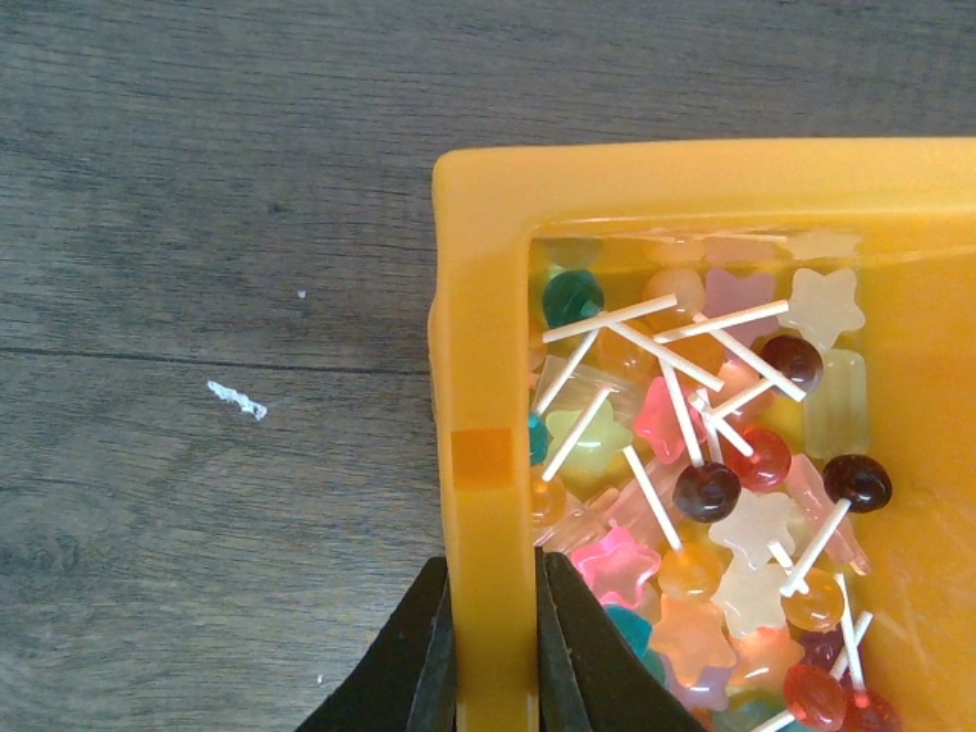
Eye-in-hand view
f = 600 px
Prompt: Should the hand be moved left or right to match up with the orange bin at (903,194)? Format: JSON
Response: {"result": "right"}

